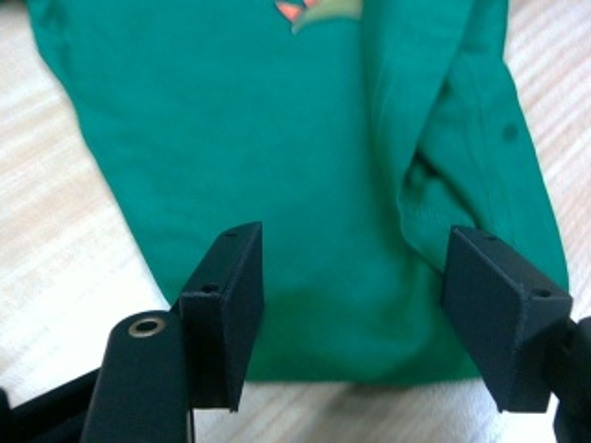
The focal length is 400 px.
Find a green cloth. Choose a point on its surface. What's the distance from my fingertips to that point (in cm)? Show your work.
Where the fingertips would meet: pixel (350, 244), depth ~ 11.2 cm
Green cloth: pixel (331, 128), depth ~ 14.7 cm
Ahead = object depth - fingertip depth = 14.7 - 11.2 = 3.5 cm
Right of the fingertips ~ -0.4 cm
Down from the fingertips ~ -4.1 cm
Distance = sqrt(ahead**2 + right**2 + down**2) = sqrt(3.5**2 + (-0.4)**2 + (-4.1)**2) = 5.4 cm
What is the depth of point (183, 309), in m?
0.069
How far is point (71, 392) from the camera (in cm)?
6.1
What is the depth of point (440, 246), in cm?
10.3
